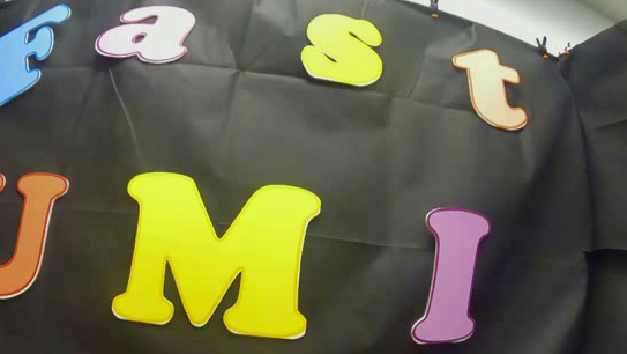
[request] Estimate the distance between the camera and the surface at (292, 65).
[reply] about 34.1 in
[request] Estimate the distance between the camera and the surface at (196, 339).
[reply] about 22.6 in
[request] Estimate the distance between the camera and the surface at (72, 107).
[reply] about 27.9 in
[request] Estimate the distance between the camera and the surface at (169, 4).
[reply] about 35.0 in
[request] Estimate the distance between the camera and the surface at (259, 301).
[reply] about 24.2 in
